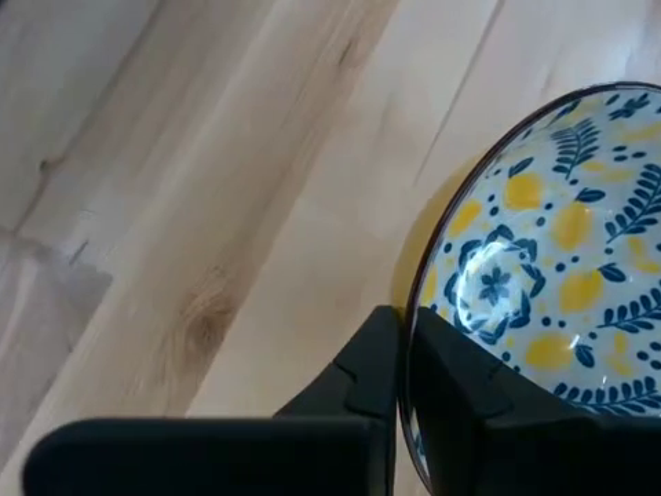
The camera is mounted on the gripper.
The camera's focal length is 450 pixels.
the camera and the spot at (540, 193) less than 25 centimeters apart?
Yes
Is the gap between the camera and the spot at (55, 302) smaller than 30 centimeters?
Yes
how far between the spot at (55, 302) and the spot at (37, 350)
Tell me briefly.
That's roughly 1.6 centimeters.
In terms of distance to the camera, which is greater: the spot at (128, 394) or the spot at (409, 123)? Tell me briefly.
The spot at (409, 123), by depth.
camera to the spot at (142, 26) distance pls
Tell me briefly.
The camera is 16.5 centimeters from the spot at (142, 26).
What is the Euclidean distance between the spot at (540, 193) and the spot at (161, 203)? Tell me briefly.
Around 13.1 centimeters, point to point.
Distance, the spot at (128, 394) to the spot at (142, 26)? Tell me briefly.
Close to 13.1 centimeters.
